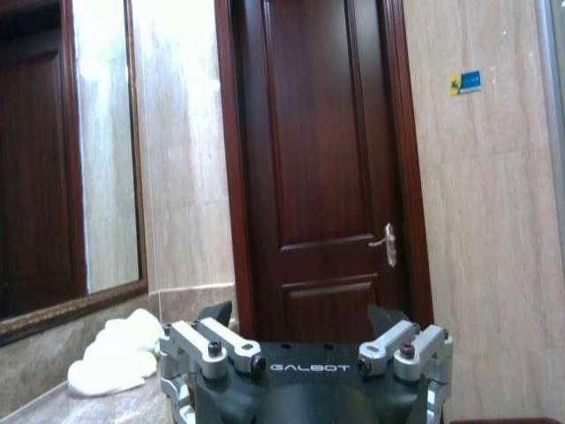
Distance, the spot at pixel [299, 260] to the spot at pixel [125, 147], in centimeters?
92.2 cm
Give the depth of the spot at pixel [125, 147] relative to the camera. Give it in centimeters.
137.7 cm
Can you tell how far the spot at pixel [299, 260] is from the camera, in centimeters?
135.0 cm
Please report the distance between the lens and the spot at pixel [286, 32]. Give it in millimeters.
1398 mm
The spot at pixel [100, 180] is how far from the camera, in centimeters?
136.9 cm
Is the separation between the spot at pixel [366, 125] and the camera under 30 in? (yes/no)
No
